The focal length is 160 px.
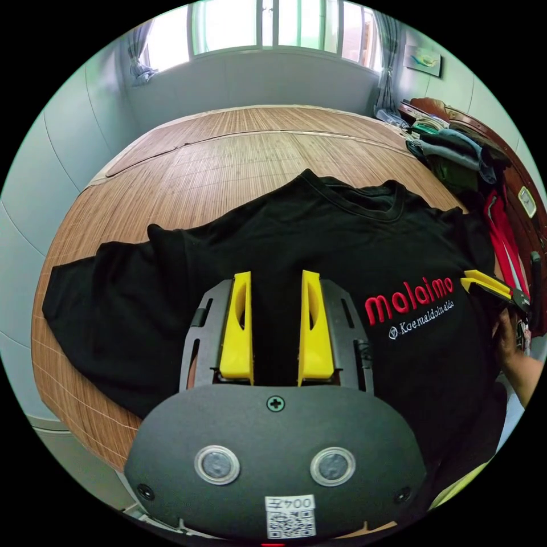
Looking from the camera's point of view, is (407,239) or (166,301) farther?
(407,239)

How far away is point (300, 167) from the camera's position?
1.183ft

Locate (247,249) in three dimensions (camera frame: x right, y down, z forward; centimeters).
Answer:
(-4.1, -4.3, 23.3)

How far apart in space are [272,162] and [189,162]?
272 mm

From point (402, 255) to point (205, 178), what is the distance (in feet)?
1.550

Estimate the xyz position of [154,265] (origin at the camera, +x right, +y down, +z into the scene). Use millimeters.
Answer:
(-195, -22, 216)

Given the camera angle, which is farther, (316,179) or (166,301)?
(316,179)

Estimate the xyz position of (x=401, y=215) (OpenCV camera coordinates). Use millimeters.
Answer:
(292, -147, 288)

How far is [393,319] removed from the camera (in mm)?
190

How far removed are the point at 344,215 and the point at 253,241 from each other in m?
0.176

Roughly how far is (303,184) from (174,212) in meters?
0.280

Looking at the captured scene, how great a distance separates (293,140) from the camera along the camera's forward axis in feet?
1.465

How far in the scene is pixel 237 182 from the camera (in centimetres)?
32.8

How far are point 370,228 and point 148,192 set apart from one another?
1.854ft

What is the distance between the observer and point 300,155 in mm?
390

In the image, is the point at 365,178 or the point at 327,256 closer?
the point at 327,256

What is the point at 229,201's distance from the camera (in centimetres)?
30.1

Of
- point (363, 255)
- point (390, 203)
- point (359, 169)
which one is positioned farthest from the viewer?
point (359, 169)

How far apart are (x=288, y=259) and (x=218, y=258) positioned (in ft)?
0.333

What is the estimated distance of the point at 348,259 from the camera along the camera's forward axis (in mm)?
228

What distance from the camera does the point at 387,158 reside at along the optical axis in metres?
0.459

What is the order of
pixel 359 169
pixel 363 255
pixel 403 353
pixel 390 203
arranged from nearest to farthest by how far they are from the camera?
1. pixel 403 353
2. pixel 363 255
3. pixel 390 203
4. pixel 359 169

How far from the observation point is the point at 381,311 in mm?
195
